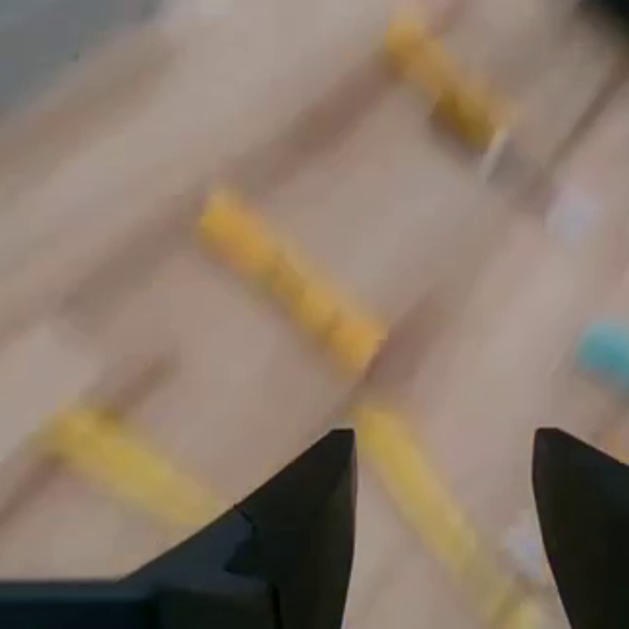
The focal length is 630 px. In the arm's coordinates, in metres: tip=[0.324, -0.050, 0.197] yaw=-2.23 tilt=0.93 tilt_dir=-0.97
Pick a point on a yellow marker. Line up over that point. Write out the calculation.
Yellow marker: pixel (510, 610)
Going straight down, the gripper lands at: (244, 607)
Error right in the picture ≈ 0.131 m
Error up in the picture ≈ 0.004 m
Picture right, in the arm's axes = (cos(yaw), sin(yaw)) = (cos(-2.23), sin(-2.23)) = (-0.612, -0.790)
Picture up, in the arm's axes = (-sin(yaw), cos(yaw)) = (0.790, -0.612)
Move = error right × picture right + error up × picture up = 0.131 × (-0.612, -0.790) + 0.004 × (0.790, -0.612) = (-0.077, -0.106) m
New position = tip + move = (0.324, -0.050) + (-0.077, -0.106) = (0.247, -0.156) m
Distance to move = √((-0.077)² + (-0.106)²) = 0.131 m
Lined up before moving (within 0.02 m)? 0.131 ≥ 0.02, so no
